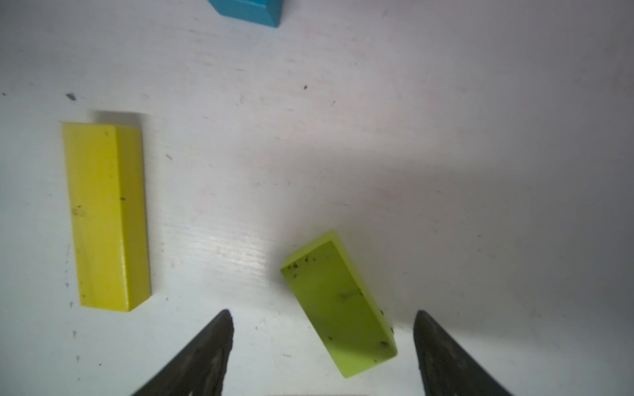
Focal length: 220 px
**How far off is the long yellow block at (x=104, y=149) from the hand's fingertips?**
Around 12.6 cm

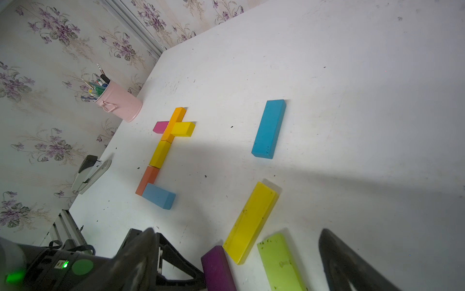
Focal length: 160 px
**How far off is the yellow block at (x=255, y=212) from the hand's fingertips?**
Around 11.5 cm

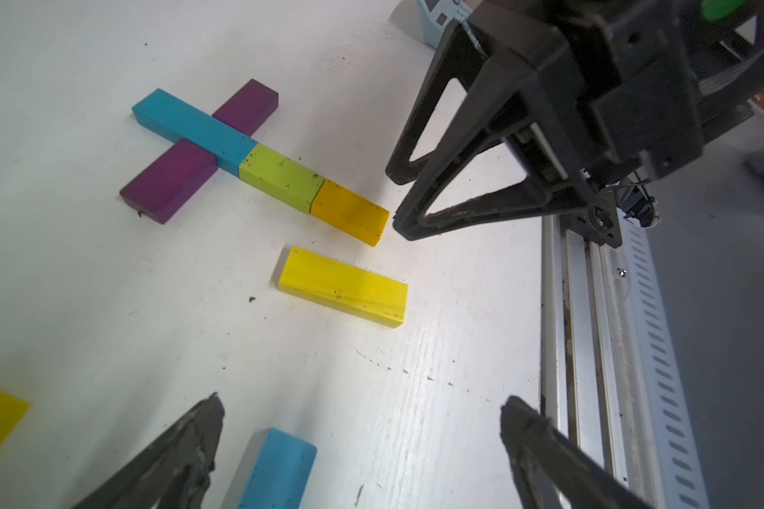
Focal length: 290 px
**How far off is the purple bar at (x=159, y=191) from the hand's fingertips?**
Around 19.0 cm

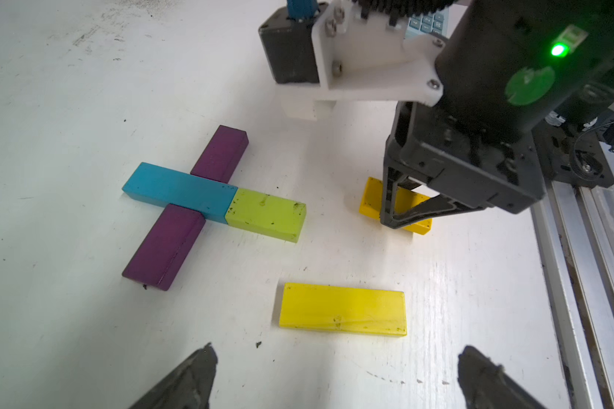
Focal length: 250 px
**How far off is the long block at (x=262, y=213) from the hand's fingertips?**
Around 13.8 cm

